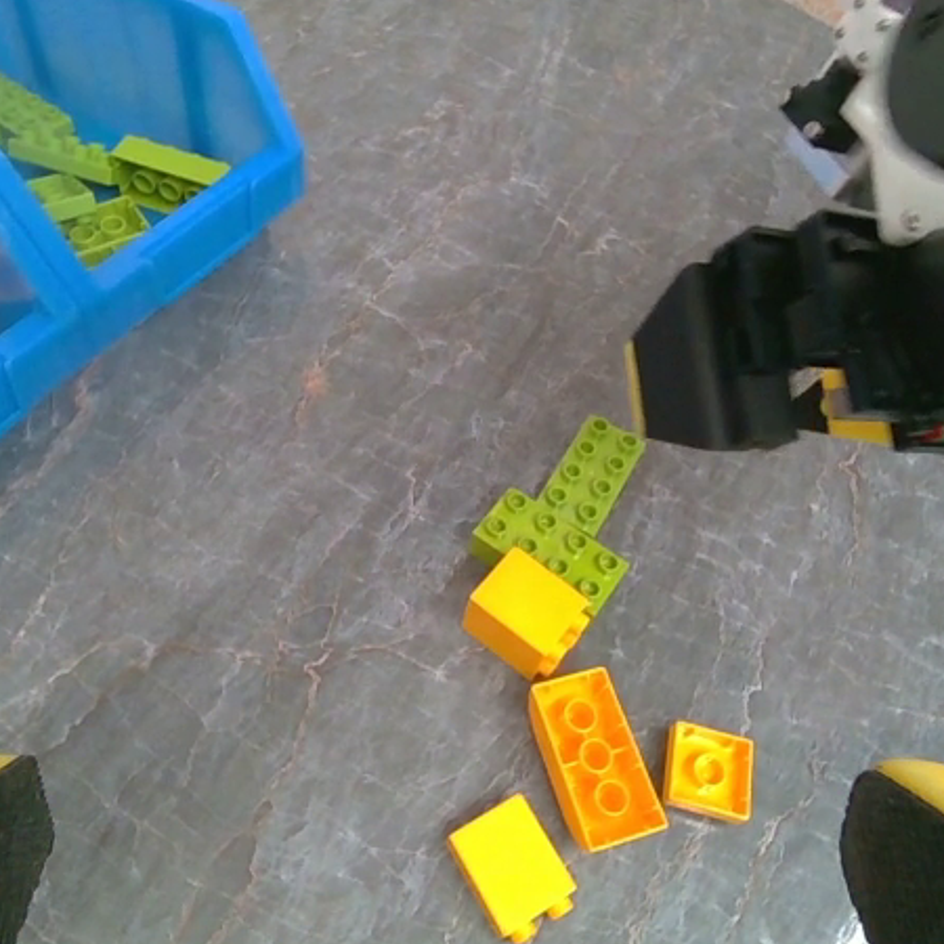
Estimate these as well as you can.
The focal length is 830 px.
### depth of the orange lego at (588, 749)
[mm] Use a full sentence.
The range from the camera to the orange lego at (588, 749) is 320 mm.

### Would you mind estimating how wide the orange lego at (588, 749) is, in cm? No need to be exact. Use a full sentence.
The physical width of the orange lego at (588, 749) comes out to 3 cm.

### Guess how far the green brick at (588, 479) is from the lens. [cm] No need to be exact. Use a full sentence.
The estimated depth of the green brick at (588, 479) from the camera is 40 cm.

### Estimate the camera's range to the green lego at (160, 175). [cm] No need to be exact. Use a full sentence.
The green lego at (160, 175) has a depth from the camera of 45 cm.

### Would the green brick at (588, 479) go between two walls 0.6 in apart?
nope

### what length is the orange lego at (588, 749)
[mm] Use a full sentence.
Based on the photo, the length of the orange lego at (588, 749) is estimated at 64 mm.

